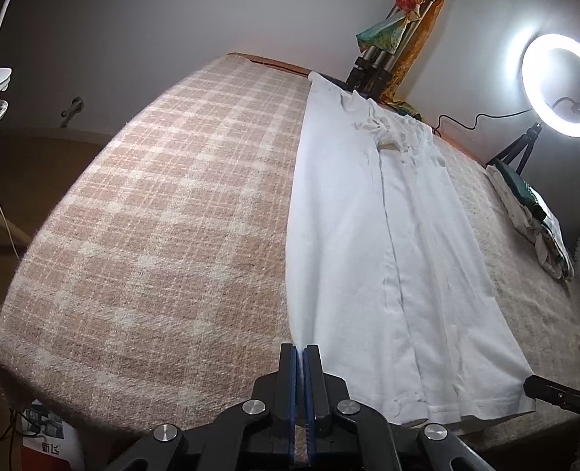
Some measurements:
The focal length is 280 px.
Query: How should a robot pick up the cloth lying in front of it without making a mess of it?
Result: Pinch it gently by an edge or corner and lift slowly so it doesn't bunch up or drag.
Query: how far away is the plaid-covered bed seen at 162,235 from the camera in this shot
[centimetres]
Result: 18.4
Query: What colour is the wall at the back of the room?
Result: Grey
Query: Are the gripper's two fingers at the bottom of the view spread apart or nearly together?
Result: The two fingers are nearly together, so the gripper looks closed or almost closed.
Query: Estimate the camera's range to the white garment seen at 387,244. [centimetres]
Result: 23.7
